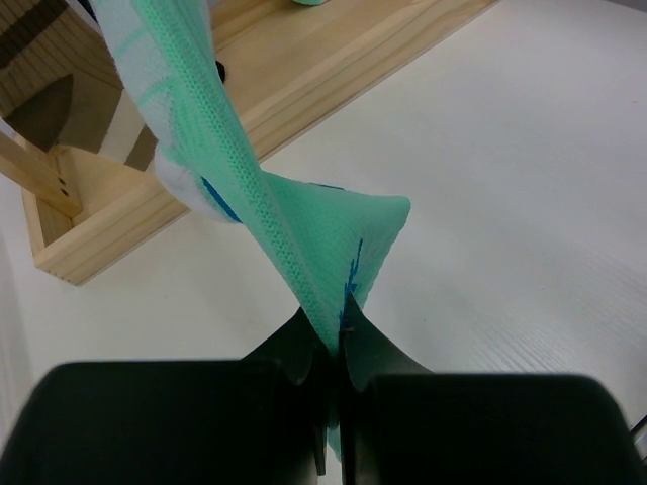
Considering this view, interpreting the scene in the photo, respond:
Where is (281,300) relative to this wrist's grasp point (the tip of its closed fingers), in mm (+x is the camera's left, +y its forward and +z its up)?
(41, 188, -30)

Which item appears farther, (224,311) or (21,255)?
(21,255)

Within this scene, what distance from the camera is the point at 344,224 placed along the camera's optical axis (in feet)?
0.370

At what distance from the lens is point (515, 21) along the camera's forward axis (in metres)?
0.421

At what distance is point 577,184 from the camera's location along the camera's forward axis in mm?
316

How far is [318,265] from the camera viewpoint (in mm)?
100

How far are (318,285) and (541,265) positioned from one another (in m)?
0.255

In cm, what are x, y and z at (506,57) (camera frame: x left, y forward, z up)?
(-18.2, 40.0, 19.1)

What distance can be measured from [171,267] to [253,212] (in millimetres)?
337

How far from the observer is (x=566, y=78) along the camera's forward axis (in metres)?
0.368

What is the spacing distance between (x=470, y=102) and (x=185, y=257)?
31.8 centimetres

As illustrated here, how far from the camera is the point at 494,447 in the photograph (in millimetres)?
30

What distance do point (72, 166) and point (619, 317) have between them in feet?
1.948

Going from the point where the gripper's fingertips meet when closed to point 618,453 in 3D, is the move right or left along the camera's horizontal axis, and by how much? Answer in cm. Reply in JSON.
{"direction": "right", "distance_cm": 2.1}

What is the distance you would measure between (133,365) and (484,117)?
1.302 feet

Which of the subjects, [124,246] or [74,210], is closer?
[124,246]

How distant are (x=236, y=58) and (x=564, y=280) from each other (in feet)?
1.521

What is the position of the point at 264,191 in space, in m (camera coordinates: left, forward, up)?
(0.013, 0.082, 0.011)

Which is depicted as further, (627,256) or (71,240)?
(71,240)

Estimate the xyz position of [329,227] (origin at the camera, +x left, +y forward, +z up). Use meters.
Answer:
(0.000, 0.107, 0.004)

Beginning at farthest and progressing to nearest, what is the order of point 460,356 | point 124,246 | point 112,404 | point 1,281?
point 1,281
point 124,246
point 460,356
point 112,404

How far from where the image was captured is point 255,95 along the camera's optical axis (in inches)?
18.53

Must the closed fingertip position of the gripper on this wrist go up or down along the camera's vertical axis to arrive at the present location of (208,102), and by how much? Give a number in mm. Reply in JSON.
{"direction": "up", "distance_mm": 46}

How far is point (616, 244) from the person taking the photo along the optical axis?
0.286 metres

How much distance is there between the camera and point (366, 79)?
16.48 inches

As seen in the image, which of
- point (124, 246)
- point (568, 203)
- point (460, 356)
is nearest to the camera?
point (460, 356)

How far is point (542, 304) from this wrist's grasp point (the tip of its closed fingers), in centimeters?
20.2
